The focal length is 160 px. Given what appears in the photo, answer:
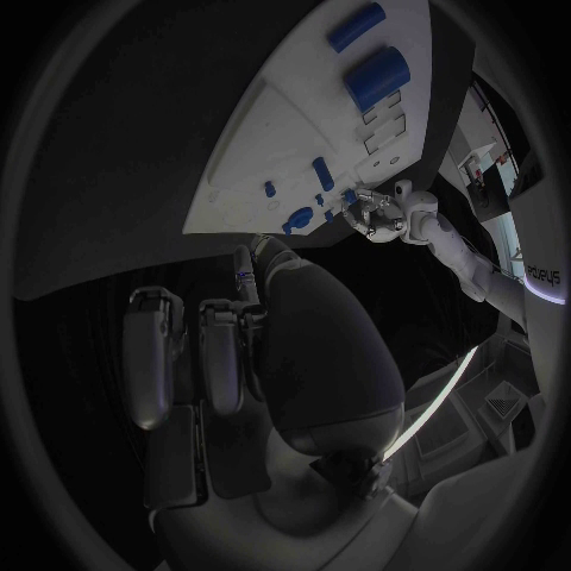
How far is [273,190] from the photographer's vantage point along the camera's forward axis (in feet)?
0.650

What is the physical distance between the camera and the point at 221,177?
15.8cm

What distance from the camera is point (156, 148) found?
105mm

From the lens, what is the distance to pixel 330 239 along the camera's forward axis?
73.0 centimetres

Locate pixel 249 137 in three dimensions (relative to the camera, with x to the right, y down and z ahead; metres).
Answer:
(-0.031, -0.114, 0.127)

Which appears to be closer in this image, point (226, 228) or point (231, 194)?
point (231, 194)

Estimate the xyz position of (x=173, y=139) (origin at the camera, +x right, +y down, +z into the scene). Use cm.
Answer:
(-10.6, -11.4, 10.9)

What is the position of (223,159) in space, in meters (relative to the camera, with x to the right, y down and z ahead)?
(-0.060, -0.102, 0.138)

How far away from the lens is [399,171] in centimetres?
29.8

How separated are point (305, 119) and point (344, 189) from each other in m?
0.208

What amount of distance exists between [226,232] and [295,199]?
147 mm

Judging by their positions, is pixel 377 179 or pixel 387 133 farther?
pixel 377 179

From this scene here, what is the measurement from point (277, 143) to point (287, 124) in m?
0.021

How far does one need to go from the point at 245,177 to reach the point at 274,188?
4.2 cm

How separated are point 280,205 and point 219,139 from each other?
170 mm

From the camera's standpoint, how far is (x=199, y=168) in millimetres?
155

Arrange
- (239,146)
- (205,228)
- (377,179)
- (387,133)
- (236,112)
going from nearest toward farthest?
(236,112), (239,146), (387,133), (205,228), (377,179)

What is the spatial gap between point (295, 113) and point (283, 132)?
0.021 metres

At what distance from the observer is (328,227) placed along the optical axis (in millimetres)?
555

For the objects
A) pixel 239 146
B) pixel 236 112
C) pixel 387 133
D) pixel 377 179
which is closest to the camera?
pixel 236 112

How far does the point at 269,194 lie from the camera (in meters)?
0.201

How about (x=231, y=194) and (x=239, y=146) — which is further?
(x=231, y=194)

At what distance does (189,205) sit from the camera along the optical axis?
0.646ft
